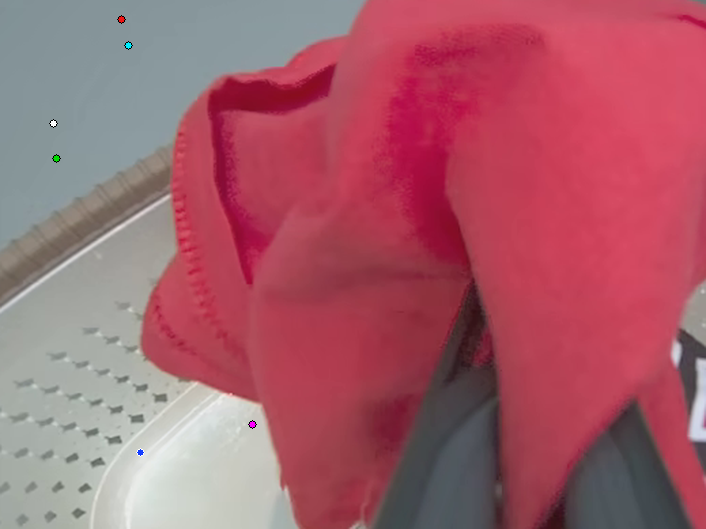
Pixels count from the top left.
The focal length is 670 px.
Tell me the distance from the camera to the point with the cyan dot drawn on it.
40.5 cm
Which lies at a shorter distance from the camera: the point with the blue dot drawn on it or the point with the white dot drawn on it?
the point with the blue dot drawn on it
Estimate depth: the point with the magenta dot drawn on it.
33.5 cm
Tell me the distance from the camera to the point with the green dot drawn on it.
39.0 cm
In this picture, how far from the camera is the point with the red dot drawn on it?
40.9 cm
